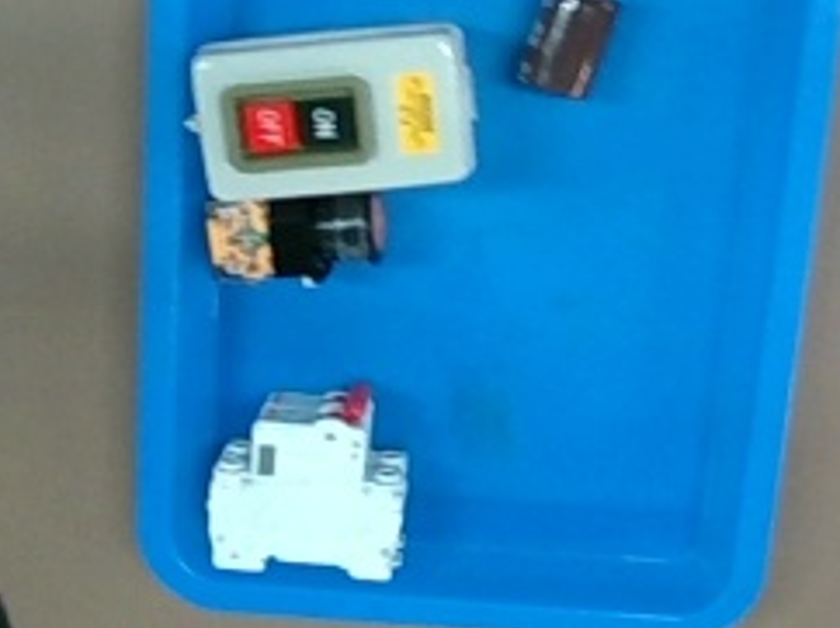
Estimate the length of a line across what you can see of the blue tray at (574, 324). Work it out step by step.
Physical size ≈ 26.1 cm
Edge pixels: (147, 195), (808, 249)
Size in pixels = sqrt((808 - 147)^2 + (249 - 195)^2) = 663 px
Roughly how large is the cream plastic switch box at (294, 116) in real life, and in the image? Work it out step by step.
Physical size ≈ 10.4 cm
Edge pixels: (192, 124), (473, 102)
Size in pixels = sqrt((473 - 192)^2 + (124 - 102)^2) = 282 px
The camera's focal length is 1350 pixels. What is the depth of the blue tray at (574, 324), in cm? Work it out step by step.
Distance from the camera = focal length * physical size / size in pixels = 1350 * 26.1 / 663 = 53.1 cm
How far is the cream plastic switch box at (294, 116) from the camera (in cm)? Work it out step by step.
Distance from the camera = focal length * physical size / size in pixels = 1350 * 10.4 / 282 = 49.8 cm
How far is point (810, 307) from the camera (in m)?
0.57
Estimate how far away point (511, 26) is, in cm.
54.1
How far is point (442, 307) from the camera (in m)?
0.57
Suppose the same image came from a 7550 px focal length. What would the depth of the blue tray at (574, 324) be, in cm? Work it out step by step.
Distance from the camera = focal length * physical size / size in pixels = 7550 * 26.1 / 663 = 297.2 cm
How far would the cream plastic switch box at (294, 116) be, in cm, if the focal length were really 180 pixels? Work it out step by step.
Distance from the camera = focal length * physical size / size in pixels = 180 * 10.4 / 282 = 6.6 cm
